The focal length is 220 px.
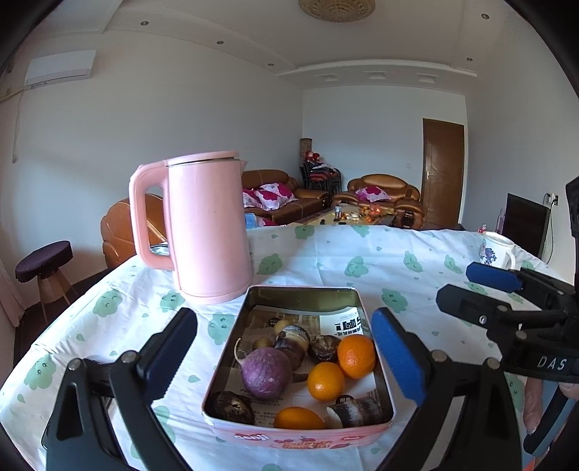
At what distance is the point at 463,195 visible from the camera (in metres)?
3.105

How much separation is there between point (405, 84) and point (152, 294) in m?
4.914

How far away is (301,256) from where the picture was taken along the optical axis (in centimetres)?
45.7

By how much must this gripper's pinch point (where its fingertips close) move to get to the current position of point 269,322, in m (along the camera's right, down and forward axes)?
(-0.019, 0.067, 0.159)

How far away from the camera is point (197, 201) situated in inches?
11.24

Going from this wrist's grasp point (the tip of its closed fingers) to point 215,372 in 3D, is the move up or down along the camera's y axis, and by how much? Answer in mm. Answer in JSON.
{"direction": "down", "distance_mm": 71}

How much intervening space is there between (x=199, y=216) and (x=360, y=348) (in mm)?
260

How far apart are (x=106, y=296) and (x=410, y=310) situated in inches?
19.71

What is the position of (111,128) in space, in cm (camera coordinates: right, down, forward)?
(-173.3, -120.9, 147.7)

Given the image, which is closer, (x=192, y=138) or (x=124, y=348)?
(x=124, y=348)

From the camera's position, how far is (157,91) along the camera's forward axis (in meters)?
1.752

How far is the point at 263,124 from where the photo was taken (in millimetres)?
3397

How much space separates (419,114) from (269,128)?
2.941 m

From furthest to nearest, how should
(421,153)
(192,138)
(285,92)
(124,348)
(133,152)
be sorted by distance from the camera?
(285,92) > (421,153) > (192,138) > (133,152) > (124,348)

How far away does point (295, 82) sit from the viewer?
12.072 feet

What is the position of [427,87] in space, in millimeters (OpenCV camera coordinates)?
(2775, -3095, 2714)

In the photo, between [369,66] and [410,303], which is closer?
[410,303]

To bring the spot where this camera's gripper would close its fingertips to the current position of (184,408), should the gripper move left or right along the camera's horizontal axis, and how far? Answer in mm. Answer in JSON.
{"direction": "left", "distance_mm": 98}

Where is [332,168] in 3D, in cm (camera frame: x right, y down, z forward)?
(99.2, -158.6, 416.2)

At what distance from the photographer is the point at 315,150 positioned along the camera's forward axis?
4.447 m

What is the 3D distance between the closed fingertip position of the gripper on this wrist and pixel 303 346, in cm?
11.2

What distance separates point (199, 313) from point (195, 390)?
13.6cm

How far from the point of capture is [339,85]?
361.7 cm

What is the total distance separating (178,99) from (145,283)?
2707 mm

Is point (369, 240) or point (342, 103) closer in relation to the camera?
point (369, 240)

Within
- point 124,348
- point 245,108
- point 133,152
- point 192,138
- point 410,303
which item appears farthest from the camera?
point 245,108

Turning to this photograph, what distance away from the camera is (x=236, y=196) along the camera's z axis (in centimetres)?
32.3
